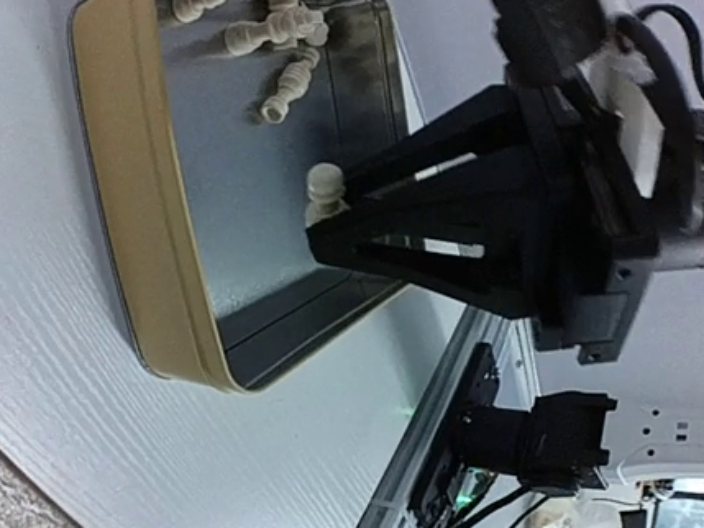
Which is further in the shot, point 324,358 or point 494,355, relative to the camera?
point 494,355

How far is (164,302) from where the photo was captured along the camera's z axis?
212mm

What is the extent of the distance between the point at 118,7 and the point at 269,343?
0.575 feet

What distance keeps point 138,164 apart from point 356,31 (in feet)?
0.60

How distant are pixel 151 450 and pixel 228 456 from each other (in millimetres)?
54

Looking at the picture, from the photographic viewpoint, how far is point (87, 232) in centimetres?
21.6

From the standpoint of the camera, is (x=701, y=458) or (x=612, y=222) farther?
(x=701, y=458)

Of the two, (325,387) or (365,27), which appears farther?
(325,387)

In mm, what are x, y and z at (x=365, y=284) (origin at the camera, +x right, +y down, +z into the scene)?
(8, 13, 346)

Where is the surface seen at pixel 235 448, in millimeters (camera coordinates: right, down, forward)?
(-64, 99, 288)

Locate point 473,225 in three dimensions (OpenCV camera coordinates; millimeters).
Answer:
(36, -12, 164)

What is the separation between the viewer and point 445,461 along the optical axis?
47.1 centimetres

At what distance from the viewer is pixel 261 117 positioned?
300 millimetres

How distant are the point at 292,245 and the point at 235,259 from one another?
0.156 ft

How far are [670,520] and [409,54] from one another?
16.335 feet

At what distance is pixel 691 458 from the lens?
0.35 m

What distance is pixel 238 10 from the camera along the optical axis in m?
0.28

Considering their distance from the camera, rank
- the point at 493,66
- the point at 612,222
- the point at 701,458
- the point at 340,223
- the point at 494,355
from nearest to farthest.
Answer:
the point at 612,222 < the point at 340,223 < the point at 701,458 < the point at 493,66 < the point at 494,355

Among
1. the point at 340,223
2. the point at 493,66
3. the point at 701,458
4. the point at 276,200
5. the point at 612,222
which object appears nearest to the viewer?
the point at 612,222

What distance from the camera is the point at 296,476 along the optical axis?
0.33 metres

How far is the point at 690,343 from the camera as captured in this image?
547 mm

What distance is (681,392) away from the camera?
1.945 feet

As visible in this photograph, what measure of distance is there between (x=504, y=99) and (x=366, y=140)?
0.600 feet
